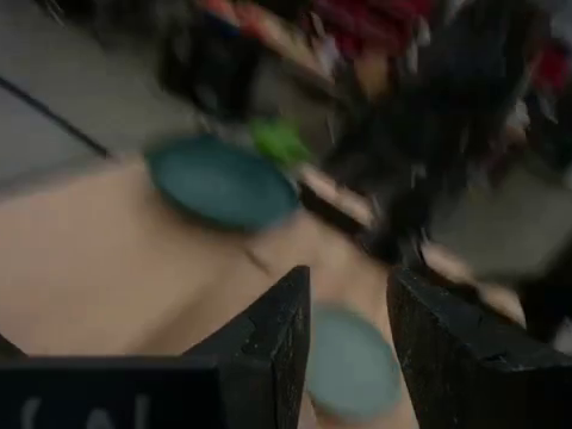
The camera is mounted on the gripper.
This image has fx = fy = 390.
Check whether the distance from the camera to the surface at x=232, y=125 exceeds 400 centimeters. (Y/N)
N
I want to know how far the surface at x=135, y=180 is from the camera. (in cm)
46.8
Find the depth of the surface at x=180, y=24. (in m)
2.862
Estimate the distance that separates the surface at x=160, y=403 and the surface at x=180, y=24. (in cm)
323.7
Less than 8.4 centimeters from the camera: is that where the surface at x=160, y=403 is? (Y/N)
Y
